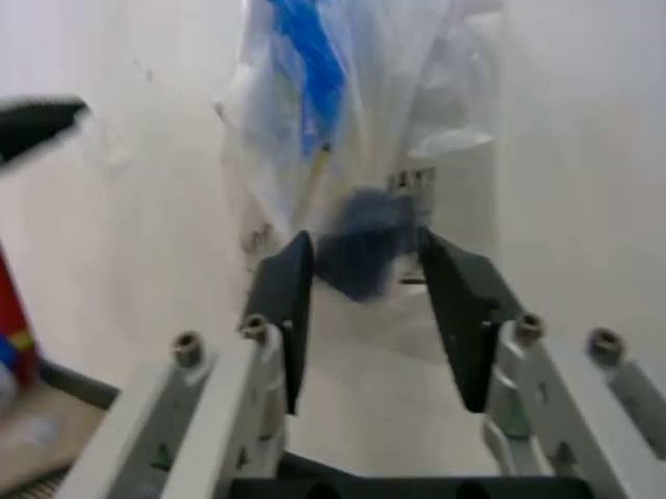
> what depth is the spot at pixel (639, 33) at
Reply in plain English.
In camera coordinates, the spot at pixel (639, 33) has a depth of 0.223 m.
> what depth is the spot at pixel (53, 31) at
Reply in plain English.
In camera coordinates, the spot at pixel (53, 31) has a depth of 0.459 m.
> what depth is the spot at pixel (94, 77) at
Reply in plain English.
In camera coordinates, the spot at pixel (94, 77) has a depth of 0.448 m.
